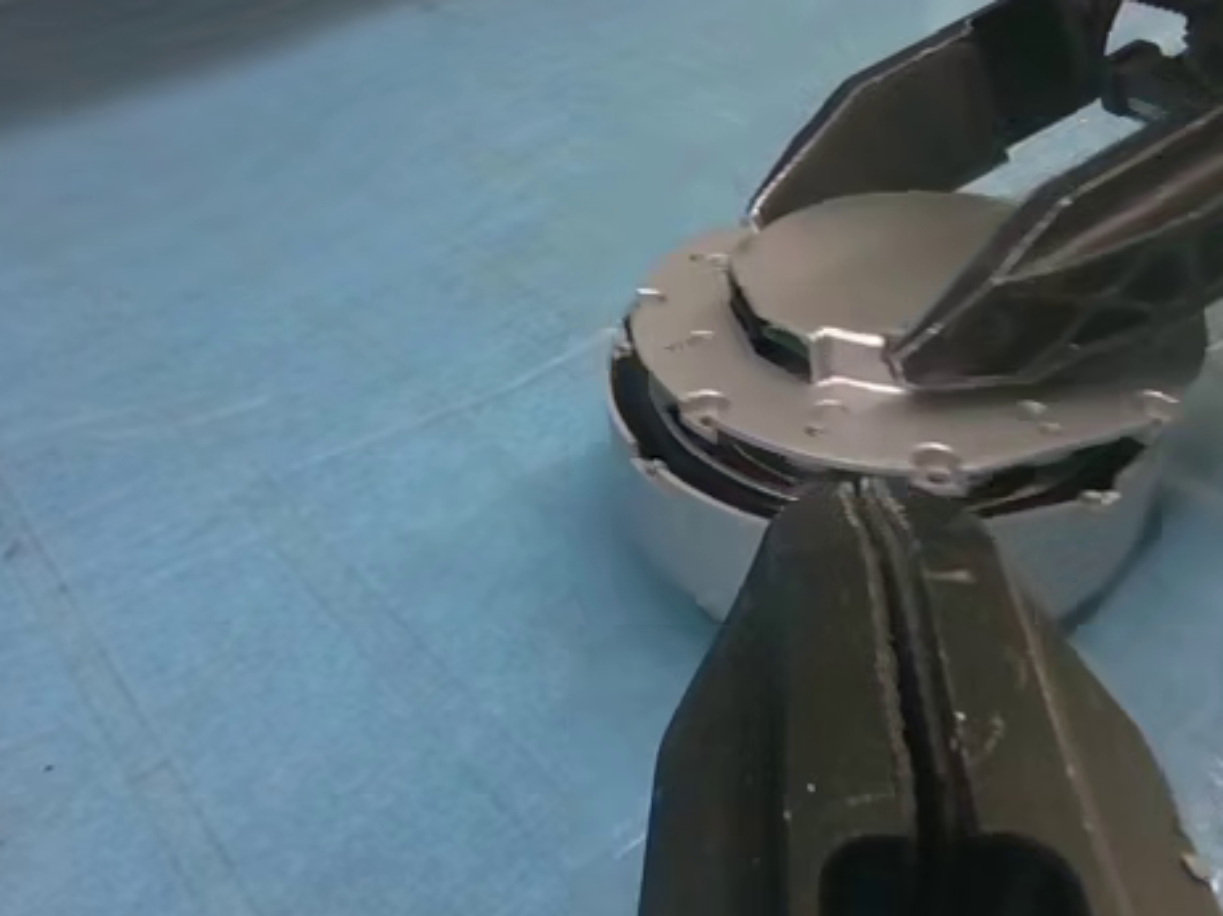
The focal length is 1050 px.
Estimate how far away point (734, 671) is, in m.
0.07
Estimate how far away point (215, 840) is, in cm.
15.3
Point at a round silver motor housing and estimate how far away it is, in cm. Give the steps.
Location: (753, 387)
Endpoints: (610, 405), (1176, 405)
Size in pixels = 1176 - 610 = 566 px
Physical size ≈ 8.5 cm
Depth = focal length · physical size / size in pixels = 1050 · 8.5 / 566 = 15.8 cm
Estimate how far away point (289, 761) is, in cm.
16.3
